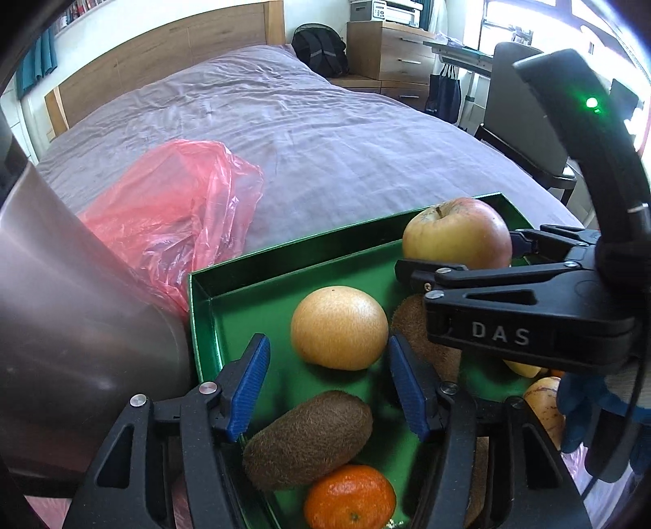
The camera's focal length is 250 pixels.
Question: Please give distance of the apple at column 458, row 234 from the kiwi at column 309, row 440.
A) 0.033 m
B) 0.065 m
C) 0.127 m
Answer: C)

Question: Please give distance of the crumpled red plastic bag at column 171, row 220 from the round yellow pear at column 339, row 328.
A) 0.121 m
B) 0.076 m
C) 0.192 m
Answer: C)

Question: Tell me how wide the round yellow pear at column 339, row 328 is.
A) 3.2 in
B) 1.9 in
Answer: B)

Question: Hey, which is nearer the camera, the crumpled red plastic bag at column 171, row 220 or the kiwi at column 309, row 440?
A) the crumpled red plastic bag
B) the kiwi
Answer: B)

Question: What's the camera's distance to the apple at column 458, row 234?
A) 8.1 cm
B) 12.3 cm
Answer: B)

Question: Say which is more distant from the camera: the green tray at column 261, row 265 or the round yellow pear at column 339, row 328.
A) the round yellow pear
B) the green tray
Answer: B)

